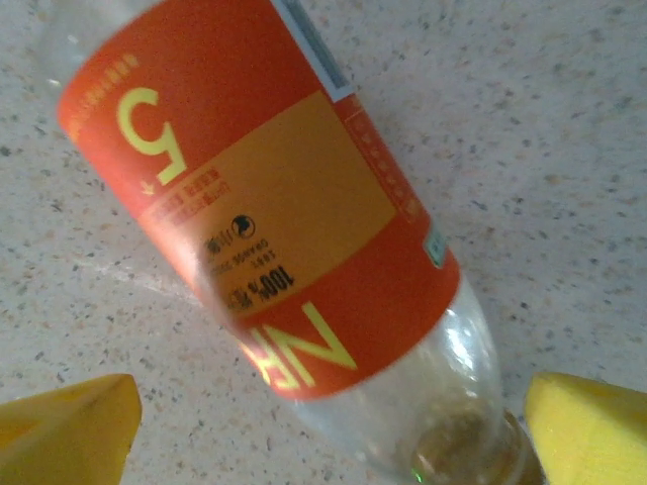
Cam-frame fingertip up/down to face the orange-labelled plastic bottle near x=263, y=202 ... up
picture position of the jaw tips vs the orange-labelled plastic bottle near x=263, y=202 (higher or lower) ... lower
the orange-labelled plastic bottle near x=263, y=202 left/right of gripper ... left
